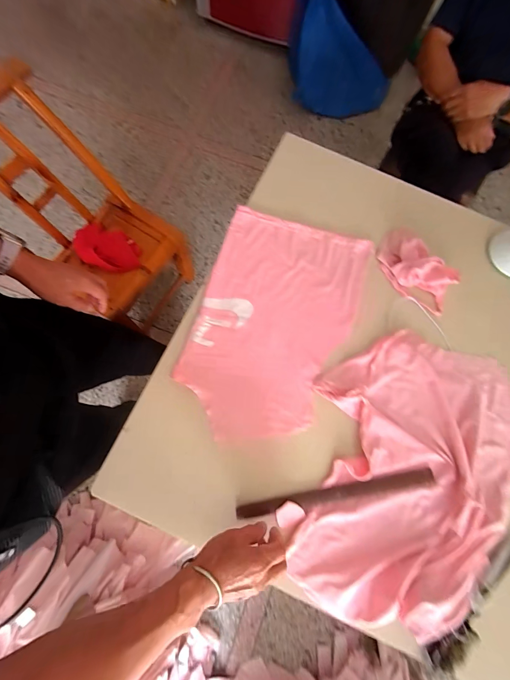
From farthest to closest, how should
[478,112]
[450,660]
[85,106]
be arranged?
1. [85,106]
2. [478,112]
3. [450,660]

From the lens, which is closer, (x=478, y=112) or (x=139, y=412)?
(x=139, y=412)

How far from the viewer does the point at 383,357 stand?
0.525 meters

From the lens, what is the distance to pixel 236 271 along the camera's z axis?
55.8 centimetres

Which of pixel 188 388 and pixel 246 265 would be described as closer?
pixel 188 388

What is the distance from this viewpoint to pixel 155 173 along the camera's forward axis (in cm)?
130.4

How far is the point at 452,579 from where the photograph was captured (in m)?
0.433

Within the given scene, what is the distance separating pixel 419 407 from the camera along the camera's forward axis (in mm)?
508

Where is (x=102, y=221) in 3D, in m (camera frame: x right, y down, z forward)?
(-0.496, -0.386, 0.957)

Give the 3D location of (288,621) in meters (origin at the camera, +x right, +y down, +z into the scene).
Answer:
(0.109, 0.916, 0.960)

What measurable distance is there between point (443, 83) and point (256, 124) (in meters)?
0.780

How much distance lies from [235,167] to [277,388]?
1197 millimetres

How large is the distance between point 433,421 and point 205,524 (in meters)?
0.408

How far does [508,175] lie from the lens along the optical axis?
4.431 ft

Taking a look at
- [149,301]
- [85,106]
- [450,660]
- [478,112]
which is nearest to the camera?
[450,660]

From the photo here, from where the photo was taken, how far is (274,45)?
1323 mm

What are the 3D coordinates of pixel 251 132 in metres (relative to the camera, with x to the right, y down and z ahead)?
(-0.016, -0.942, 1.337)

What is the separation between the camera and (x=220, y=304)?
1.763ft

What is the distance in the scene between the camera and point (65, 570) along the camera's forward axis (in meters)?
0.803

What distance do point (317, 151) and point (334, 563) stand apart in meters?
0.740

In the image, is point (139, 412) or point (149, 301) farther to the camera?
point (149, 301)

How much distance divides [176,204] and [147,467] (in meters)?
1.161

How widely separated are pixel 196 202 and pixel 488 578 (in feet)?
4.715
